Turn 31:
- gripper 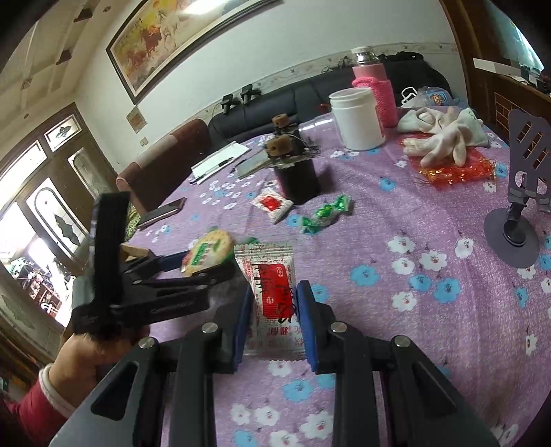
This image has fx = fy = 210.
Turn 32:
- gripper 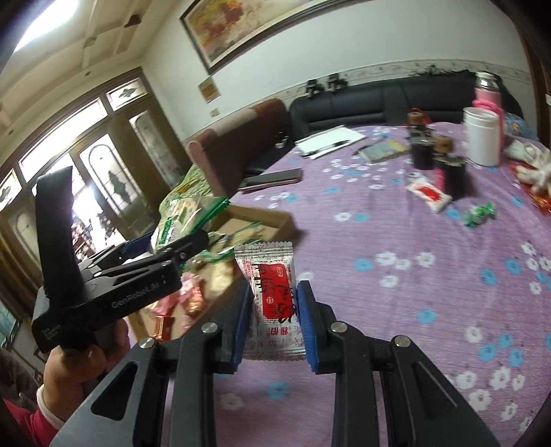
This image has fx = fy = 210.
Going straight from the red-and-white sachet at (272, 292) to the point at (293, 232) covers 0.232 m.
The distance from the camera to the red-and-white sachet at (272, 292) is 0.111 m.
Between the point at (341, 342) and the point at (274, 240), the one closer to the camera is the point at (341, 342).
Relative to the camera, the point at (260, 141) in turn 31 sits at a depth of 0.609 m.
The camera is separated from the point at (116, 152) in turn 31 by 2.416 m.
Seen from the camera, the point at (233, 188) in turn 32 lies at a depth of 1.517 m.
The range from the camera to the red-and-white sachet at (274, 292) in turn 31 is 0.111 m.
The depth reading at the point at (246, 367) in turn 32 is 0.194 m.
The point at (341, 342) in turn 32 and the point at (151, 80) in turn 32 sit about 3.996 m from each other.
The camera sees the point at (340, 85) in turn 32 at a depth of 1.277 m.
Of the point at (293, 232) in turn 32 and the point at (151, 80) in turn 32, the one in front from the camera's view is the point at (293, 232) in turn 32.
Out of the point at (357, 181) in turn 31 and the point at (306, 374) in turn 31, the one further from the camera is the point at (357, 181) in turn 31.
